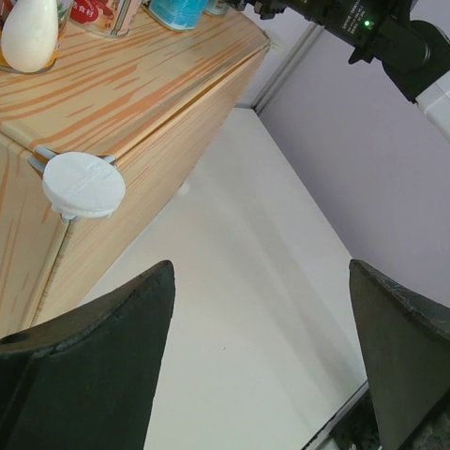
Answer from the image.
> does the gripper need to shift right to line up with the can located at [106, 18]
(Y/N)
N.
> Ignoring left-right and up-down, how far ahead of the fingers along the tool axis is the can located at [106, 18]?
20.6 cm.
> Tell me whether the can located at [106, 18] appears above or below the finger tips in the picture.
Above.
